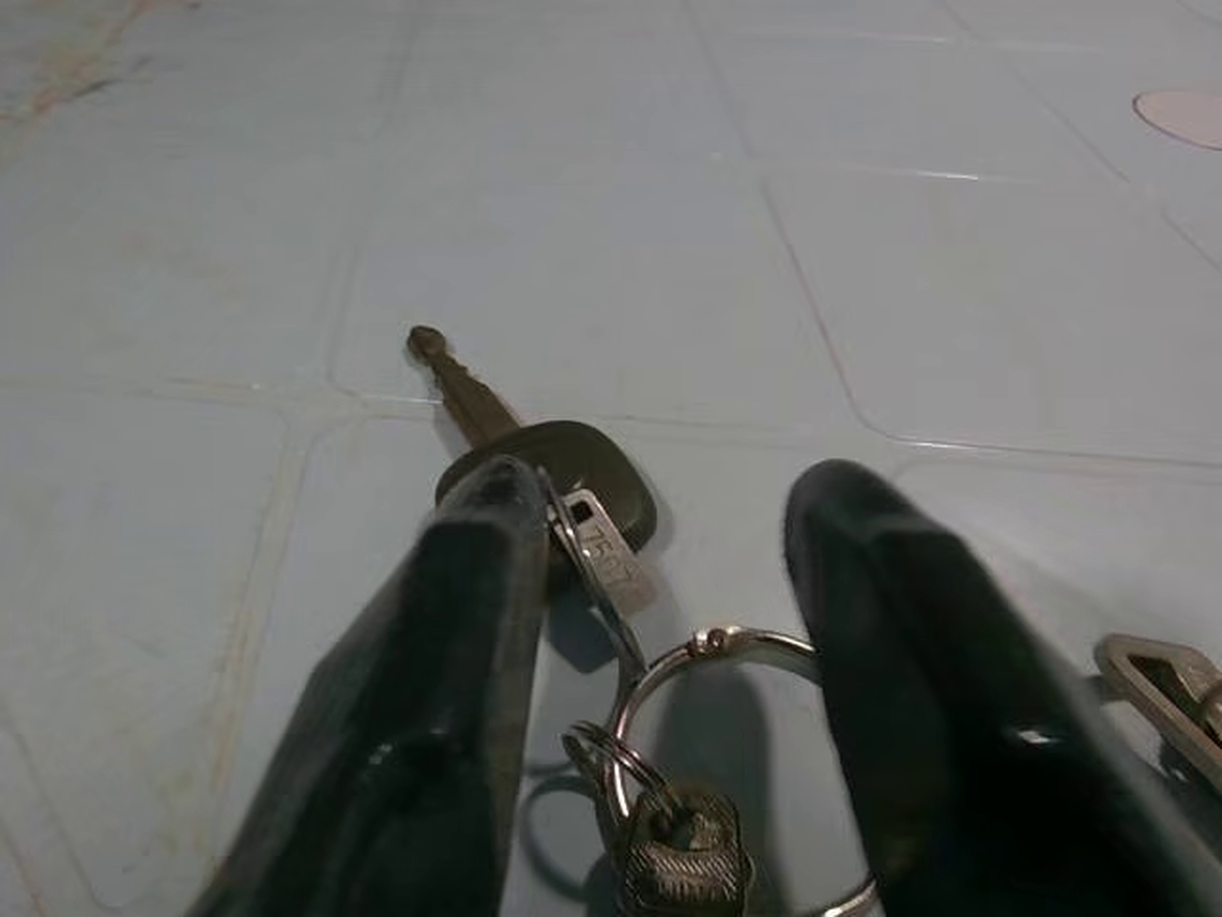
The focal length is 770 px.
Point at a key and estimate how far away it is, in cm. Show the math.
Position in the image: (684, 864)
Opposite edges: (615, 850), (743, 850)
Span in the image = 743 - 615 = 128 px
Actual span ≈ 1.6 cm
Distance = focal length × actual span / span in the image = 770 × 1.6 / 128 = 9.6 cm
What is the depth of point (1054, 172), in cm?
21.7
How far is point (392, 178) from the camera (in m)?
0.20
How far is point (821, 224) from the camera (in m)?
0.19
